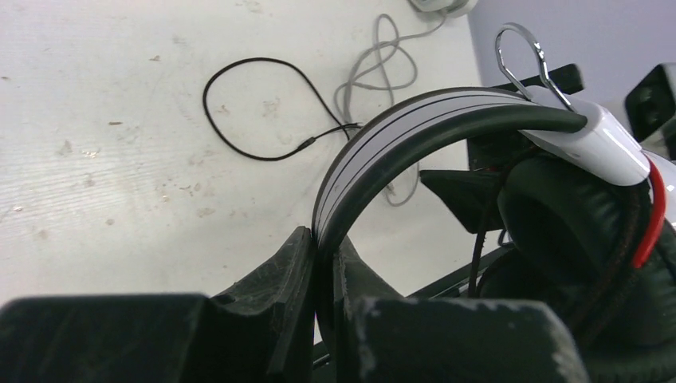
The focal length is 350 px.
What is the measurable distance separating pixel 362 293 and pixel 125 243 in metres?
0.39

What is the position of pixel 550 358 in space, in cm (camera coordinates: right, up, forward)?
(1.9, -1.5, 3.1)

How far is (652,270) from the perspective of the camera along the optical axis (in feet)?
0.40

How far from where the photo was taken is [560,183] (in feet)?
0.45

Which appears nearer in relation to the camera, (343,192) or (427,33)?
(343,192)

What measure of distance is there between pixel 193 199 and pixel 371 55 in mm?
385

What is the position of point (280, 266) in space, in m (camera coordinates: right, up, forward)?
(-0.016, -0.020, 0.098)

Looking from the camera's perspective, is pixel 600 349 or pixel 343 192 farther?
pixel 600 349

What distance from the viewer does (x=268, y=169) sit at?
48.2 cm

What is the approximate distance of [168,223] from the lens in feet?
1.34

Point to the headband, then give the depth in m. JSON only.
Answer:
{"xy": [398, 132], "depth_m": 0.108}

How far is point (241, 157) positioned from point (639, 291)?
0.42 m

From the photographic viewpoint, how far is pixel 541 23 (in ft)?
2.31

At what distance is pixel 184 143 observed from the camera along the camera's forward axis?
1.390 ft

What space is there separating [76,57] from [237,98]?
176 millimetres

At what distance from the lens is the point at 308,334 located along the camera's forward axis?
0.325 feet

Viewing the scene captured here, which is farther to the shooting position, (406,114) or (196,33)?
(196,33)

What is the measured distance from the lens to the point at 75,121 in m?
0.36
